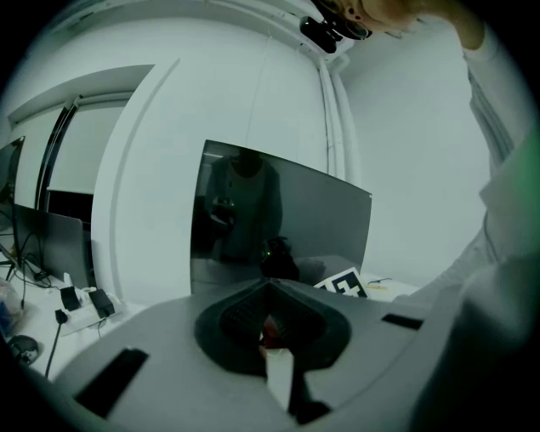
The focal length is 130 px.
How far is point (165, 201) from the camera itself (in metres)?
0.374

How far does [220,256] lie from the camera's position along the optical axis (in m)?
0.250

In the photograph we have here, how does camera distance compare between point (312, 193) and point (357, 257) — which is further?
point (357, 257)

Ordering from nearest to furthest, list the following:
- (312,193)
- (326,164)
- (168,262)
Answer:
1. (312,193)
2. (168,262)
3. (326,164)

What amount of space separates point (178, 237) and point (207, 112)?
521 mm

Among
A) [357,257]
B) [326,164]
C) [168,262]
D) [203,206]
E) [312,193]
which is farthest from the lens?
[326,164]

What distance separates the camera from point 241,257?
26.7 cm

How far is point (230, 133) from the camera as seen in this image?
0.475 m

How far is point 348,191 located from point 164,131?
0.710 meters

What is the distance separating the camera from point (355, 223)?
0.415 metres

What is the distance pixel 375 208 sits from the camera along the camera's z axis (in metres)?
0.755

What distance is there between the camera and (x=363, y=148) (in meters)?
0.839

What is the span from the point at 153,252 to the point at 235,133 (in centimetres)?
56.6

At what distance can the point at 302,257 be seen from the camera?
0.330 m

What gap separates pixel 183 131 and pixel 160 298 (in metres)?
0.649

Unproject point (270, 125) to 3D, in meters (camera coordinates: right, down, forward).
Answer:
(0.005, -0.452, 0.563)

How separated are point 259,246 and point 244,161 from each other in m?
0.188

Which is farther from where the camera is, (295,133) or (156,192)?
(295,133)

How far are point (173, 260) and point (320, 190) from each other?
21.04 inches

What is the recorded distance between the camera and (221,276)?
0.252 metres

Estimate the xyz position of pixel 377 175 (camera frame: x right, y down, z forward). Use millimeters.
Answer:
(780, -295, 757)

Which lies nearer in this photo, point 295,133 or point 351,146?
point 295,133

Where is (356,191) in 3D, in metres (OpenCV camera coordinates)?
(0.312, -0.087, 0.408)
